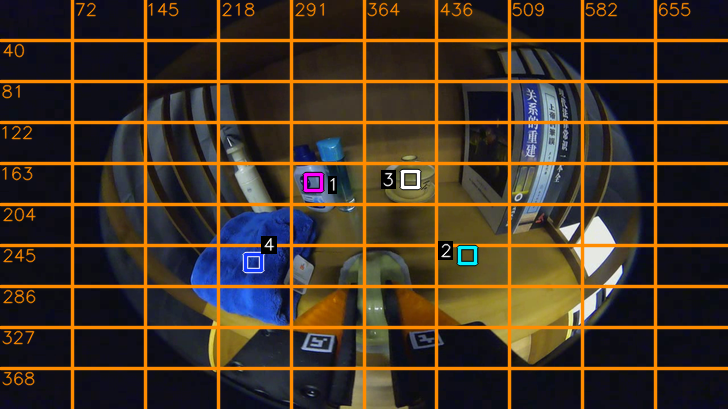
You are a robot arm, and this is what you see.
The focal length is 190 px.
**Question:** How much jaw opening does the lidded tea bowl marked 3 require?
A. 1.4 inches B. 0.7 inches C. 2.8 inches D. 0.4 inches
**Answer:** C

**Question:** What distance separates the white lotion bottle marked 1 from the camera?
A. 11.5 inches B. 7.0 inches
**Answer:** A

